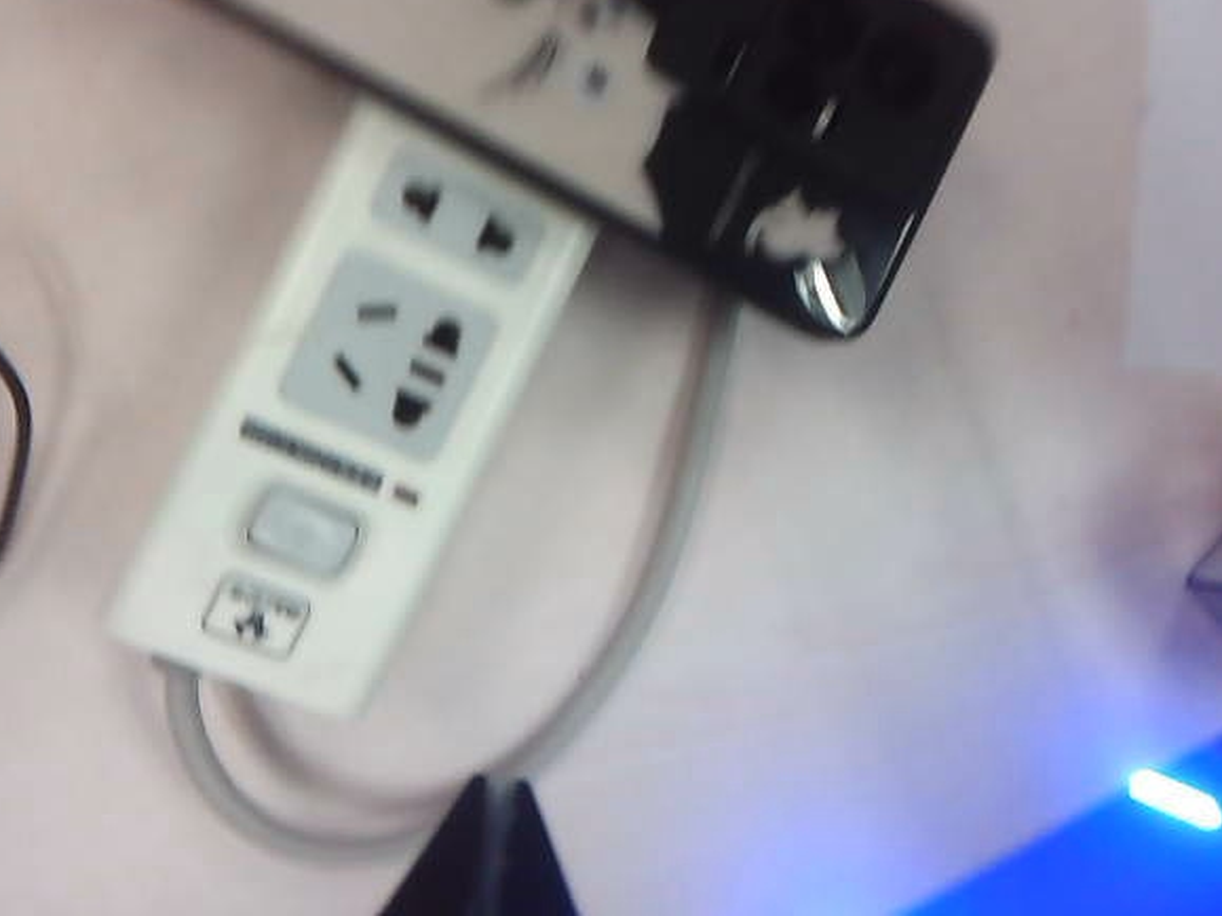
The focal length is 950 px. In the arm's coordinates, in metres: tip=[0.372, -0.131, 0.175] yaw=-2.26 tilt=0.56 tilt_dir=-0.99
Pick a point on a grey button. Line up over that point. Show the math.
Grey button: at (302, 532)
Where the gripper would land: (445, 577)
Gap right in the image ≈ -0.031 m
Gap up in the image ≈ 0.015 m
Image right, in the arm's axes = (cos(yaw), sin(yaw)) = (cos(-2.26), sin(-2.26)) = (-0.636, -0.772)
Image up, in the arm's axes = (-sin(yaw), cos(yaw)) = (0.772, -0.636)
Move = gap right × image right + gap up × image up = -0.031 × (-0.636, -0.772) + 0.015 × (0.772, -0.636) = (0.031, 0.014) m
Goal = tip + move = (0.372, -0.131) + (0.031, 0.014) = (0.403, -0.117) m
Length of the move = √(0.031² + 0.014²) = 0.034 m
Lined up to begin with (within 0.02 m)? 0.034 ≥ 0.02, so no
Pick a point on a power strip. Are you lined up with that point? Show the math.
Power strip: at (353, 442)
Where the gripper would land: (445, 577)
Gap right in the image ≈ -0.021 m
Gap up in the image ≈ 0.033 m
Image right, in the arm's axes = (cos(yaw), sin(yaw)) = (cos(-2.26), sin(-2.26)) = (-0.636, -0.772)
Image up, in the arm's axes = (-sin(yaw), cos(yaw)) = (0.772, -0.636)
Move = gap right × image right + gap up × image up = -0.021 × (-0.636, -0.772) + 0.033 × (0.772, -0.636) = (0.039, -0.005) m
Goal = tip + move = (0.372, -0.131) + (0.039, -0.005) = (0.411, -0.136) m
Length of the move = √(0.039² + (-0.005)²) = 0.039 m
Lined up (within 0.02 m)? 0.039 ≥ 0.02, so no
